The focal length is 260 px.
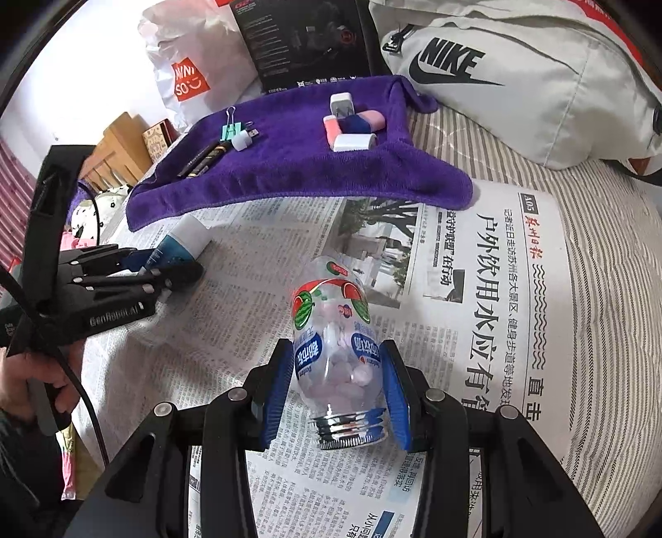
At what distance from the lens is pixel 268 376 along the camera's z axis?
0.282ft

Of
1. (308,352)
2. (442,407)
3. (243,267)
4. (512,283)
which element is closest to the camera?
(442,407)

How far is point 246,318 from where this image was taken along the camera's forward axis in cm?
16.0

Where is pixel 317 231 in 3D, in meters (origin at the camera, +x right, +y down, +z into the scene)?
(-0.014, -0.037, 0.184)

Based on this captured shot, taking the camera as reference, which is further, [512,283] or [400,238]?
[400,238]

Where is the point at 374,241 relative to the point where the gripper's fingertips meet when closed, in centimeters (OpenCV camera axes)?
(2.5, -6.3, 3.9)

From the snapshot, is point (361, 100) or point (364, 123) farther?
point (361, 100)

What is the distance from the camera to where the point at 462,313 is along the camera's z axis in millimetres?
130

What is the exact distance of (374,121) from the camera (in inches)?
8.61

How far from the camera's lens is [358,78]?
257 mm

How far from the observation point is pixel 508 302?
12.5 cm

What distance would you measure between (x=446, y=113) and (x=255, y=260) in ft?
0.923

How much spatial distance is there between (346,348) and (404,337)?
49mm

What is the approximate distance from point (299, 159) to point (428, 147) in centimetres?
12.9

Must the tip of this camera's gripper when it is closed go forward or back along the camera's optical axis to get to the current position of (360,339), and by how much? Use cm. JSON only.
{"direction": "back", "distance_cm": 2.9}

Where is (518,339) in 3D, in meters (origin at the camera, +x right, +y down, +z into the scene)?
(0.102, 0.032, 0.113)

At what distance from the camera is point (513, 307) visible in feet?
0.402

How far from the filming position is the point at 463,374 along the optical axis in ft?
0.371

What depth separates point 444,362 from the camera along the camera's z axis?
0.391 ft

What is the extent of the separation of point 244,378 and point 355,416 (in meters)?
0.078

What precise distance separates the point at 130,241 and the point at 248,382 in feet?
1.032

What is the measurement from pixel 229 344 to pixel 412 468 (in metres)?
0.130

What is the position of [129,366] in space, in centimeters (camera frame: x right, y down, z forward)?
(-17.5, 7.1, 15.3)

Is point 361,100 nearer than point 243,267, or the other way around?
point 243,267

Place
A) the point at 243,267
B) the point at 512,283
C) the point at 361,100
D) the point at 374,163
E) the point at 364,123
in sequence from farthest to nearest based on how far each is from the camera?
1. the point at 361,100
2. the point at 364,123
3. the point at 243,267
4. the point at 374,163
5. the point at 512,283

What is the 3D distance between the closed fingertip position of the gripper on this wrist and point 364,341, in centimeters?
3.3

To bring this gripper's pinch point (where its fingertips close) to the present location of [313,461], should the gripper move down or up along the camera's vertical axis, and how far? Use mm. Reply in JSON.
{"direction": "down", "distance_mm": 54}
